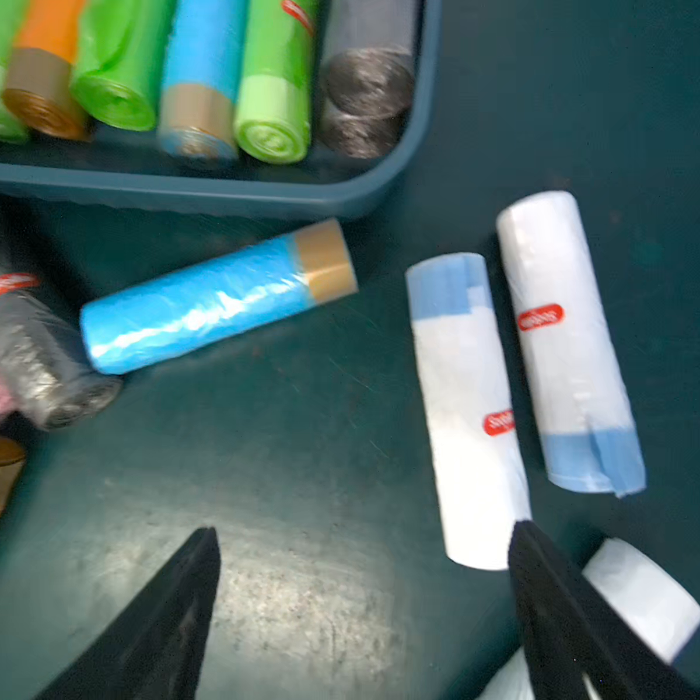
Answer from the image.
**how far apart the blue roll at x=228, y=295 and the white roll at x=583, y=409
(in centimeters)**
19.4 centimeters

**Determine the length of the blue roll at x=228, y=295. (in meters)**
0.150 meters

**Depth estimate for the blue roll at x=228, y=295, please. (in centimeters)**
21.8 centimeters

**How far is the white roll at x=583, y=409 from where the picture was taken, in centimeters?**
19.7 centimeters

